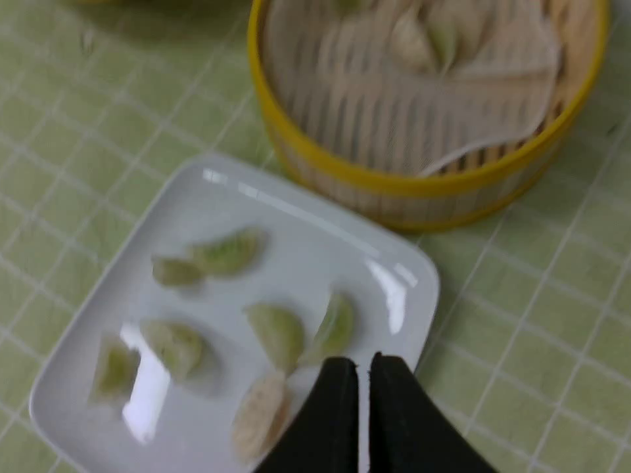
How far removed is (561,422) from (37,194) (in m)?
0.41

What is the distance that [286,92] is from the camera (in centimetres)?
41.9

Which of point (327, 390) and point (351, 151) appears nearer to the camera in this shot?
point (327, 390)

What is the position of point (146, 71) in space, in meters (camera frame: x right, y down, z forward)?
(-0.137, -0.134, 0.496)

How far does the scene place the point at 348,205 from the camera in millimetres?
423

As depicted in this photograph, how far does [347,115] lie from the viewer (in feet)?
1.41

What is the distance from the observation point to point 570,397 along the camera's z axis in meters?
0.39

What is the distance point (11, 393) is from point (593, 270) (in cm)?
41.6

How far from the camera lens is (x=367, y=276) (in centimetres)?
42.1

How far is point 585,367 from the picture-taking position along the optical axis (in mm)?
394

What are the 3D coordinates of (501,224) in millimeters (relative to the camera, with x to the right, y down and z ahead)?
(136, -9, 430)

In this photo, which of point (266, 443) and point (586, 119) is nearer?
point (266, 443)

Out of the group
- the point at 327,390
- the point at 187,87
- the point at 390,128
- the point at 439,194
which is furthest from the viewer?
the point at 187,87

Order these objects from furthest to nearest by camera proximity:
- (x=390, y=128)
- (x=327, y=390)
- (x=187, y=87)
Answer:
(x=187, y=87), (x=390, y=128), (x=327, y=390)

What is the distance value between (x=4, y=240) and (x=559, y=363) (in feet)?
1.35

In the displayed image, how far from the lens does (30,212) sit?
1.537 feet

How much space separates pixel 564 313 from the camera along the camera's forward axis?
0.41 m

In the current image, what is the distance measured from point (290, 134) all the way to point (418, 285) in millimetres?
134

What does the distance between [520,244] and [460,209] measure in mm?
60

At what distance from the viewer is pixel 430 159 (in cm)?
41.0

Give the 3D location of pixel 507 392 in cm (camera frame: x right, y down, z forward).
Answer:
(12.9, 10.5, 39.4)

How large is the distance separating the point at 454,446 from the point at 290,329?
329mm
